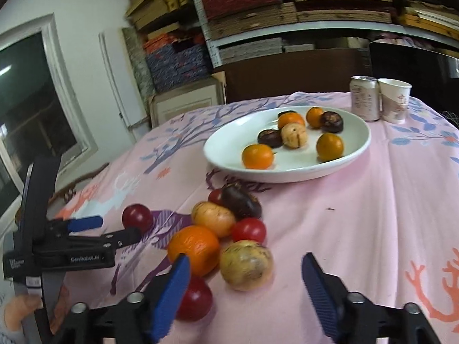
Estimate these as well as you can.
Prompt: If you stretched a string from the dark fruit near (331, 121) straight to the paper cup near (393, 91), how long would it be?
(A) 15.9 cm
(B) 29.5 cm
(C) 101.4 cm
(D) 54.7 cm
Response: (A) 15.9 cm

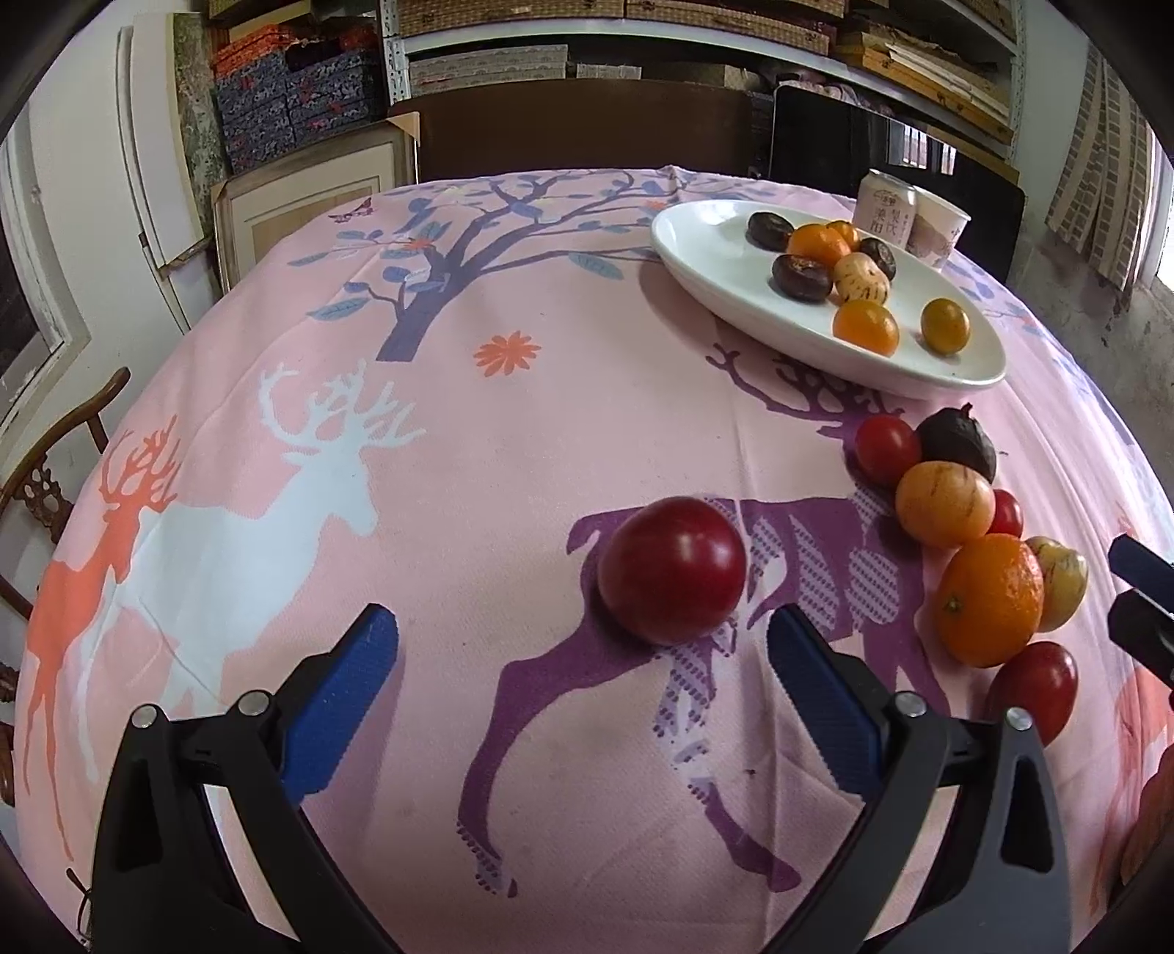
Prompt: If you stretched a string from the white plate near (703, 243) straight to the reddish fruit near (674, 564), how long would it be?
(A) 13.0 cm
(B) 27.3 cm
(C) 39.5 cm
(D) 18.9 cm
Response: (B) 27.3 cm

